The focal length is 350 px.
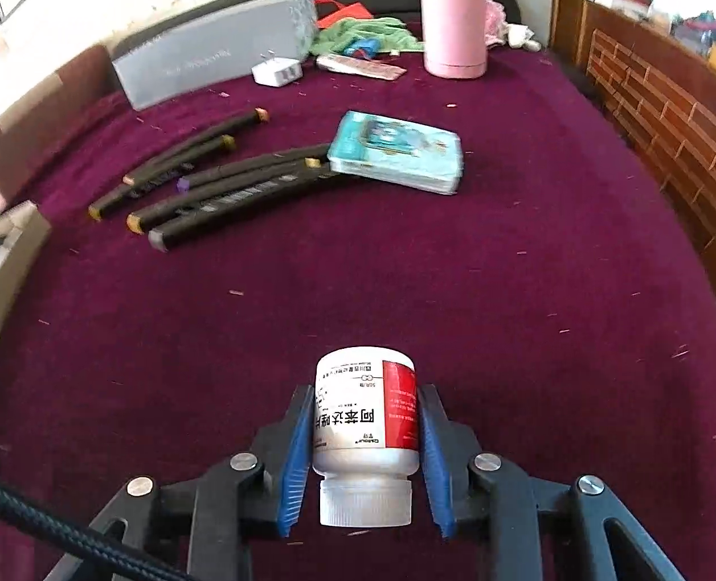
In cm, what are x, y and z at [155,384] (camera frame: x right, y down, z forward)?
(-10.6, 4.8, 15.8)

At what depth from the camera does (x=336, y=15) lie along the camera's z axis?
35.96 inches

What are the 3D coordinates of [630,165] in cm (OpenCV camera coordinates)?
(22.1, -10.6, 20.9)

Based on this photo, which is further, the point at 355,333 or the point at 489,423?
the point at 355,333

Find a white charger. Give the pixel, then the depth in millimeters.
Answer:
[278, 71], 341 millimeters

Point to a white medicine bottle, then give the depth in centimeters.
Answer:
[365, 419], 9.6 centimeters

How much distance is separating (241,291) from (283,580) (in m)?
0.14

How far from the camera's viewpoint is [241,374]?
156mm

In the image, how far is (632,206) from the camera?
18.4cm

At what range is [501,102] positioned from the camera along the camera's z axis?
28.3 cm

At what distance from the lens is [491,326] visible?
0.15m

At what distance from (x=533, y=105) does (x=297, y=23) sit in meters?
0.31

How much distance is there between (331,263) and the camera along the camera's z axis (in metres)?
0.19

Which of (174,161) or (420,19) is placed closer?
(174,161)

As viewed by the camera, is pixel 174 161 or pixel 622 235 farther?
pixel 174 161

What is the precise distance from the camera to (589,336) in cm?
14.4

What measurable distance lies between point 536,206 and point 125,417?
26.9 centimetres

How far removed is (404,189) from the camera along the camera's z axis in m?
0.22

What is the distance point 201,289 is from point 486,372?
0.519 ft
